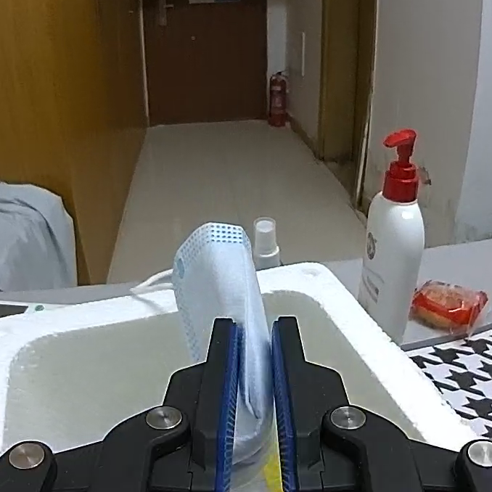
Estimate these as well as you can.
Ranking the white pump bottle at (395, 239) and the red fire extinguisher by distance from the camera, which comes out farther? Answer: The red fire extinguisher
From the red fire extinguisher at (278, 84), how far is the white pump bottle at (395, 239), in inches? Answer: 138.8in
